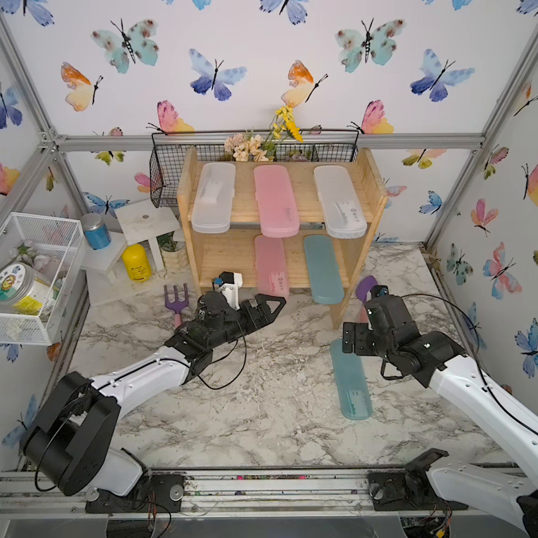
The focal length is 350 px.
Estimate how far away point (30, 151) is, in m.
0.908
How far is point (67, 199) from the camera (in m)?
1.076
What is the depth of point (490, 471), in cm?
56.4
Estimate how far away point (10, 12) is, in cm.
74.7
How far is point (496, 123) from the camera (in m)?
0.902
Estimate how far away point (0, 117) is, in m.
0.798
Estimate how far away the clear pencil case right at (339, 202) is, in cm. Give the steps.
Actual size: about 7.8 cm
Opposite edges: (320, 206), (358, 197)
Size in pixels = sqrt((358 - 320)^2 + (206 - 197)^2) = 39 px
Depth = focal length * actual size / size in pixels = 350 * 7.8 / 39 = 70.0 cm
